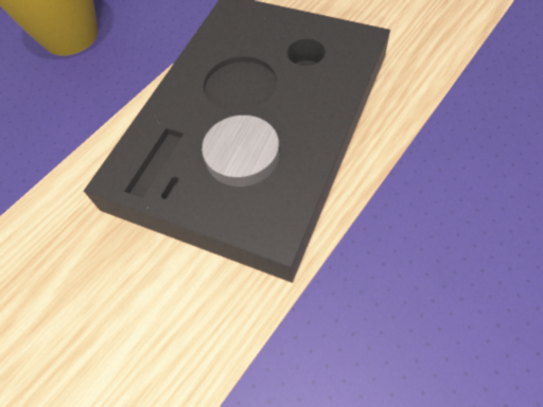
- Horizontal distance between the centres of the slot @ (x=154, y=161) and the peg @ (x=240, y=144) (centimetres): 5.7 cm
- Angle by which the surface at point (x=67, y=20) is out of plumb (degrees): 12 deg
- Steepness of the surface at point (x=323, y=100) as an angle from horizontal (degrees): 0 deg
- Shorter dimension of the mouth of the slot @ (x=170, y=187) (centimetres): 0.5 cm
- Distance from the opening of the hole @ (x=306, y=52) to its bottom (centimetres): 2.1 cm
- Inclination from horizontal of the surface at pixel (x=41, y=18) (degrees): 79 deg
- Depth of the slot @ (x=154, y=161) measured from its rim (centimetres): 0.7 cm
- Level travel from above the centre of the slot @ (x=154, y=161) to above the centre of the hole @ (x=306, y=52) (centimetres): 13.9 cm
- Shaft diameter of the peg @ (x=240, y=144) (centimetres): 4.8 cm
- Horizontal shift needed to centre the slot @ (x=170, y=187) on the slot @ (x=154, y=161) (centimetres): 2.4 cm
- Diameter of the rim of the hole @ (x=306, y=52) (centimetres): 2.9 cm
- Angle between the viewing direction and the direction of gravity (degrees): 30 deg
